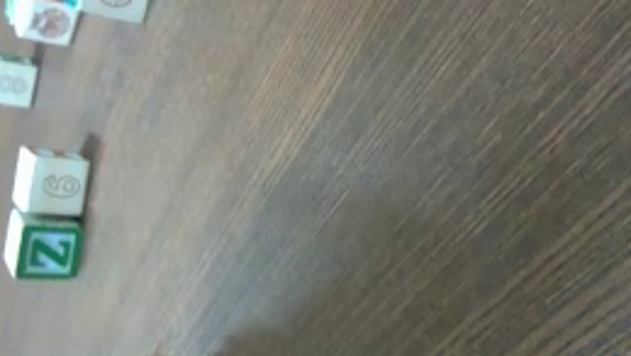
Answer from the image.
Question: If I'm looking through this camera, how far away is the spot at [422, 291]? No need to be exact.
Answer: roughly 187 millimeters

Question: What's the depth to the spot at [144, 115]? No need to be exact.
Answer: roughly 377 millimeters

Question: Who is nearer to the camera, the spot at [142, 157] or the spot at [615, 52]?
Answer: the spot at [615, 52]

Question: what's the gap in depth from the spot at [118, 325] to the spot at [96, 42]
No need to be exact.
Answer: roughly 86 millimeters

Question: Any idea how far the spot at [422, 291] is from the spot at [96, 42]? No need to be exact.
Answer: roughly 330 millimeters

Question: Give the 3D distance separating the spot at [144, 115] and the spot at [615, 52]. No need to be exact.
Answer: roughly 269 millimeters

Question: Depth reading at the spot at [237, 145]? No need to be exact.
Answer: roughly 286 millimeters

